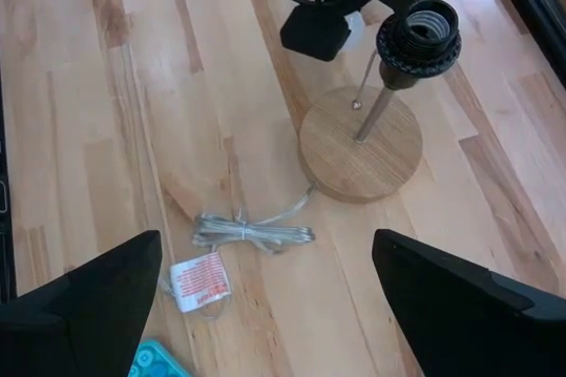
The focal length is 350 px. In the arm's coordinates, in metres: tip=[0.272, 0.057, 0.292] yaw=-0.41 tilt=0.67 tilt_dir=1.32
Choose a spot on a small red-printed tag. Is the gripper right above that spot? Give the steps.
Small red-printed tag: at (197, 283)
Going straight down, the gripper lands at: (288, 282)
Offset right in the picture: about -0.099 m
Offset up in the picture: about -0.001 m
Picture right, in the arm's axes = (cos(yaw), sin(yaw)) = (cos(-0.41), sin(-0.41)) = (0.917, -0.399)
Picture up, in the arm's axes = (-sin(yaw), cos(yaw)) = (0.399, 0.917)
Move = offset right * picture right + offset up * picture up = -0.099 * (0.917, -0.399) + (-0.001) * (0.399, 0.917) = (-0.091, 0.039) m
Goal = tip + move = (0.272, 0.057) + (-0.091, 0.039) = (0.181, 0.096) m
Distance to move = sqrt((-0.091)^2 + 0.039^2) = 0.099 m
Lined up (within 0.02 m)? 0.099 >= 0.02, so no
